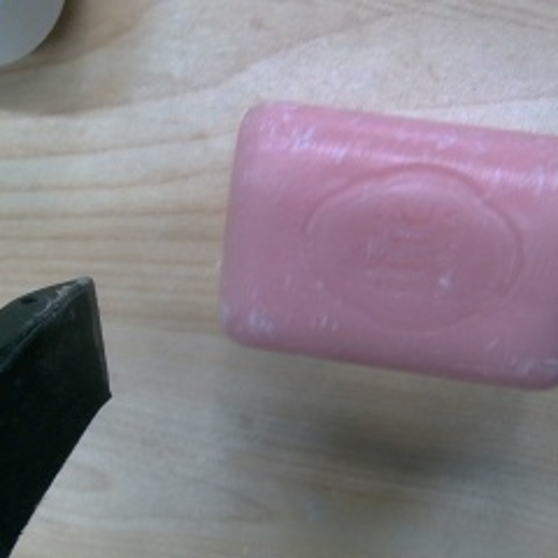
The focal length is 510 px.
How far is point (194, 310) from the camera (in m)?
0.136
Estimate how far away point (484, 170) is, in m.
0.097
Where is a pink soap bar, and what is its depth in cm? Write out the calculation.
Location: (417, 226)
Edges: (399, 369), (430, 125)
Apparent span = √((430 - 399)² + (369 - 125)²) = 246 px
Actual span ≈ 5.0 cm
Distance from the camera = focal length × actual span / apparent span = 510 × 5.0 / 246 = 10.4 cm
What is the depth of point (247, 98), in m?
0.127
